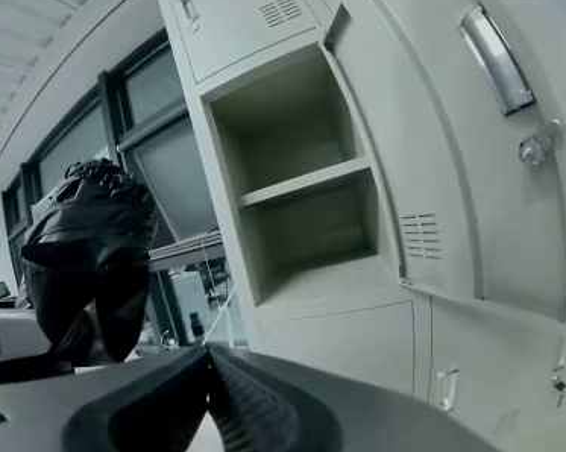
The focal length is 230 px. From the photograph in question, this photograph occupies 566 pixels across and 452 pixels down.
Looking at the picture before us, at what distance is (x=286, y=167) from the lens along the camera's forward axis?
0.78 m

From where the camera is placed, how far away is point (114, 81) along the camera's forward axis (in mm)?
1312

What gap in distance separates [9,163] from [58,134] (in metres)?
0.89

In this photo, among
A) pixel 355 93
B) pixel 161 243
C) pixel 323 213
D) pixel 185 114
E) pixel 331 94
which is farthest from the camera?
pixel 161 243

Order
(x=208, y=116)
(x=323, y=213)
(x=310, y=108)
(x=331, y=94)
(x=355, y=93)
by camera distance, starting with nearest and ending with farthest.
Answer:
(x=355, y=93)
(x=208, y=116)
(x=331, y=94)
(x=310, y=108)
(x=323, y=213)

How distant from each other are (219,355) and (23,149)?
9.971ft

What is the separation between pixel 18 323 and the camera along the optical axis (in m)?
0.07

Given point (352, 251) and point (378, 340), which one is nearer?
point (378, 340)

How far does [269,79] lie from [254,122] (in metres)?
0.22

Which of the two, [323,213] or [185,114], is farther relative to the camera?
[185,114]

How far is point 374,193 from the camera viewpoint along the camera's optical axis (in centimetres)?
48.4

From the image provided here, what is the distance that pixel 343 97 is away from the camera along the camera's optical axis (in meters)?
0.46

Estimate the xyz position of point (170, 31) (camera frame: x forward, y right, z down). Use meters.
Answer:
(0.397, -0.223, -0.463)

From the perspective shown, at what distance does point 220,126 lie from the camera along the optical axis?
540 mm

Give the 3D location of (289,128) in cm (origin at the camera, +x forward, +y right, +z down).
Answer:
(77.1, 3.1, -33.1)

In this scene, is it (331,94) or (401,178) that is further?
(331,94)

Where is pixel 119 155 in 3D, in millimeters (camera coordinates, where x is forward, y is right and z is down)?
(1220, -1051, -494)

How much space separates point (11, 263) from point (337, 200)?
3.61 m

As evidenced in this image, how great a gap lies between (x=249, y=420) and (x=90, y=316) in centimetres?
11.1

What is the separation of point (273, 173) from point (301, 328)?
53.9cm

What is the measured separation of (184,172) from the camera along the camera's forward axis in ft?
4.24

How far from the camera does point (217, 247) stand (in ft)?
3.95

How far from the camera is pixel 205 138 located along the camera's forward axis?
0.40 metres
